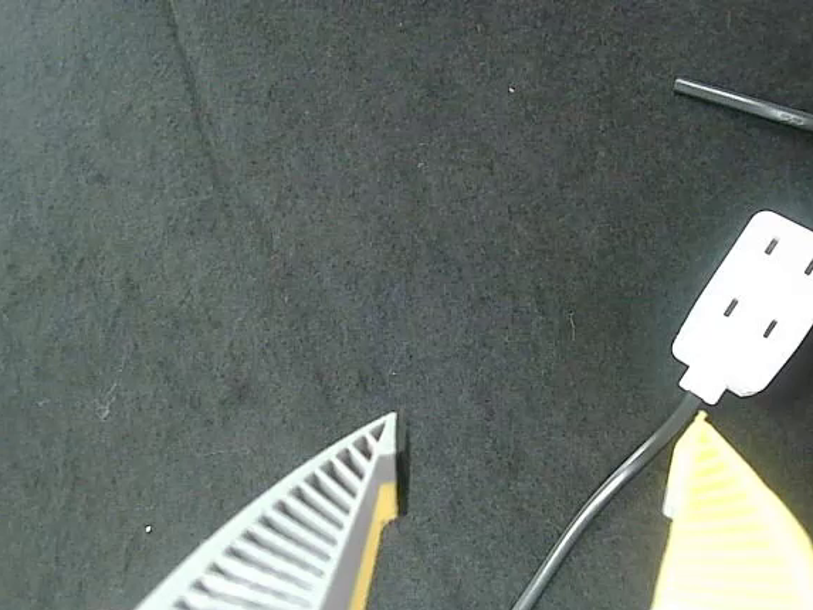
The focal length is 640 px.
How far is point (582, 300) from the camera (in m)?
0.225
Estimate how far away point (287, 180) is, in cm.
26.5
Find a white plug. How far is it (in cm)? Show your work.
Location: (781, 273)
Edge pixels: (698, 396), (809, 230)
Size in pixels = √((809 - 698)² + (396 - 230)²) = 200 px
True size ≈ 5.8 cm
Depth = focal length · true size / size in pixels = 640 · 5.8 / 200 = 18.6 cm
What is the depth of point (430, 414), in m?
0.235
